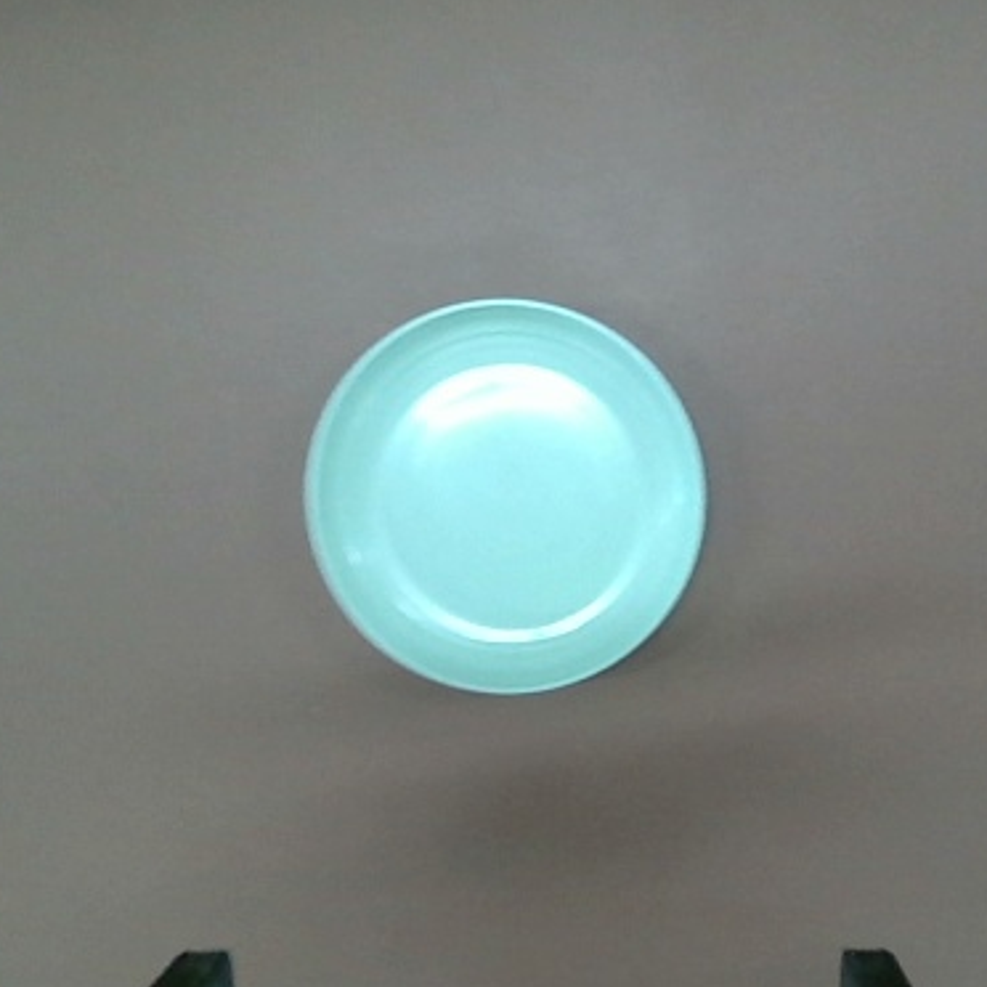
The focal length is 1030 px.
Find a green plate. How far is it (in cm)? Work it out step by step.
Location: (505, 465)
Opposite edges: (306, 496), (704, 496)
Apparent size = 704 − 306 = 398 px
Real size ≈ 19.8 cm
Distance from the camera = focal length × real size / apparent size = 1030 × 19.8 / 398 = 51.2 cm
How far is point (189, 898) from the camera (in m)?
0.566
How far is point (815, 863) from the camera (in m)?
0.569
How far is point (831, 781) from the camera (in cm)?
56.3
